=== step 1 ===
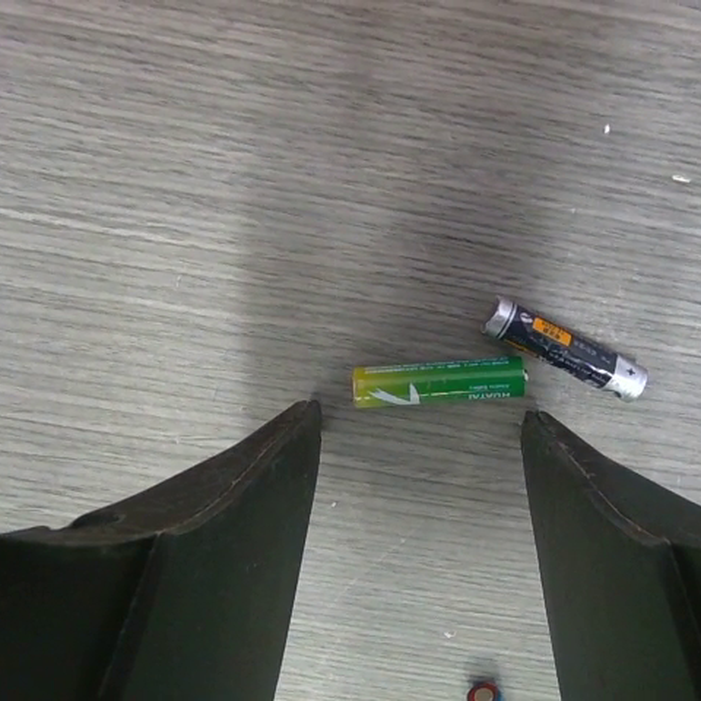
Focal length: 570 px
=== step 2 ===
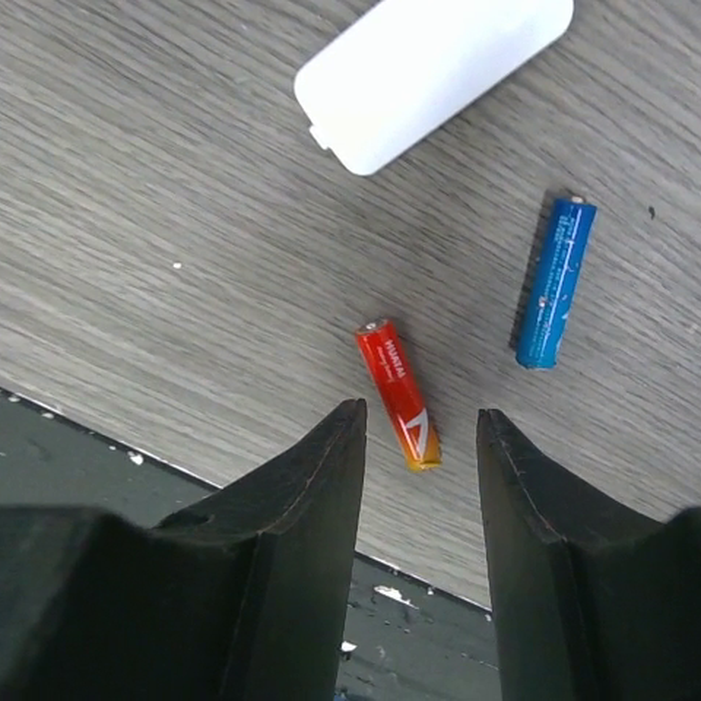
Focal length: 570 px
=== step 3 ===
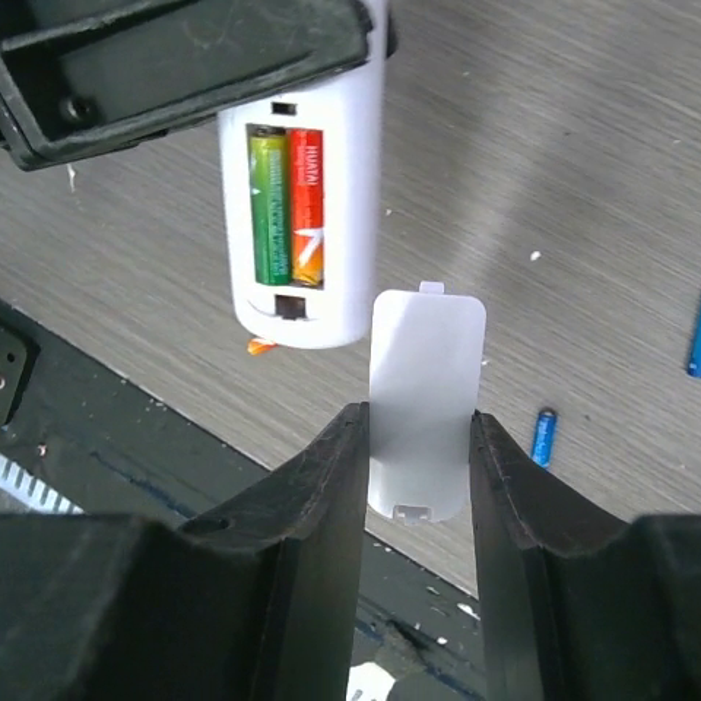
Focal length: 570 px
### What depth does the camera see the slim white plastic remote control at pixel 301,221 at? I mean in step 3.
~15.7cm.

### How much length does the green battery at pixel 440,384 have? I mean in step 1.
~4.2cm.

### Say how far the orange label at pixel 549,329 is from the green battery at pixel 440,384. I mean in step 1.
~2.9cm.

